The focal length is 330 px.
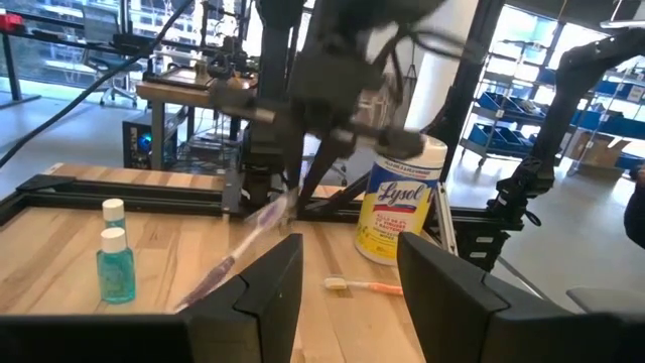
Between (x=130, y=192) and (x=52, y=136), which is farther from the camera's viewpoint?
(x=52, y=136)

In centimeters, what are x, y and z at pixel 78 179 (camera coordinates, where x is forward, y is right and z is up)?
(58.7, -44.8, 0.8)

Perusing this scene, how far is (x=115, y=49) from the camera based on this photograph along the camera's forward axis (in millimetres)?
3637

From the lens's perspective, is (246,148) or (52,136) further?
(52,136)

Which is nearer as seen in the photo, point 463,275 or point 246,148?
point 463,275

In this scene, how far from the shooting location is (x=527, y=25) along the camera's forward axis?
446.9 cm

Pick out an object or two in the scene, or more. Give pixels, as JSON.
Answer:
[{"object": "clear-wrapped toothbrush", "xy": [242, 248]}]

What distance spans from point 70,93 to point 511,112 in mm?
5711

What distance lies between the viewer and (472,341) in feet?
0.210

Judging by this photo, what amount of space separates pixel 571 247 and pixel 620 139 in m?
3.334

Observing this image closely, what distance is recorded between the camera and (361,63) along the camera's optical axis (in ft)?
0.768

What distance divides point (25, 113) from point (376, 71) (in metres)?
4.354

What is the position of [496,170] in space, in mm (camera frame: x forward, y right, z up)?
(4555, 2410, 191)

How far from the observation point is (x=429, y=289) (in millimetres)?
82

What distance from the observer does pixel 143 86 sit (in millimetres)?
1689

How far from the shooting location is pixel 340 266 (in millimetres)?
524

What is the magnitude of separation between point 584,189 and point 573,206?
1.157 meters

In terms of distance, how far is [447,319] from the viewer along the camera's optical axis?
7.4 cm
